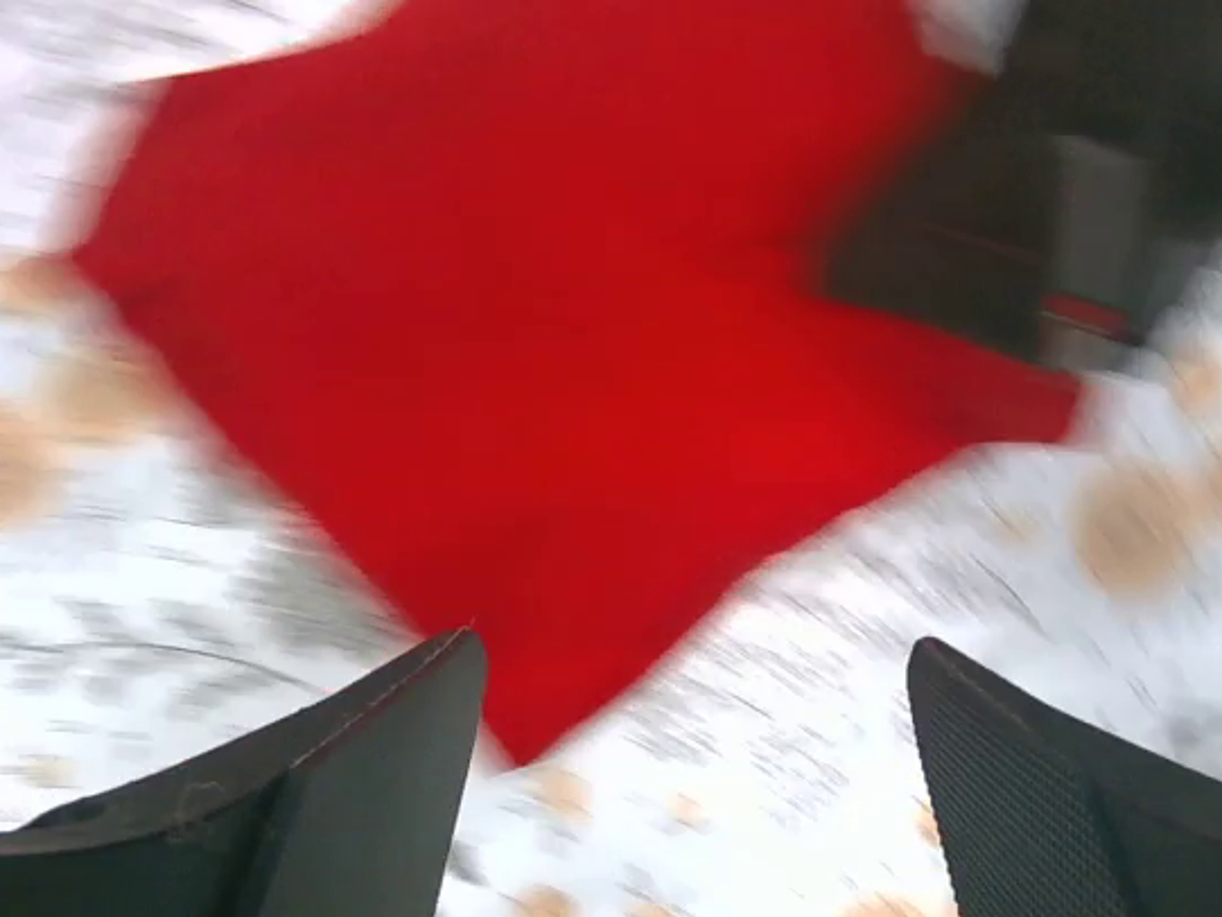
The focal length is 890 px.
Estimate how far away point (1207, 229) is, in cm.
15.8
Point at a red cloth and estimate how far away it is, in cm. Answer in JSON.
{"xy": [475, 258], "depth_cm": 26.5}
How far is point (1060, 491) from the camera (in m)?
0.298
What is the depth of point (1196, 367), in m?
0.300
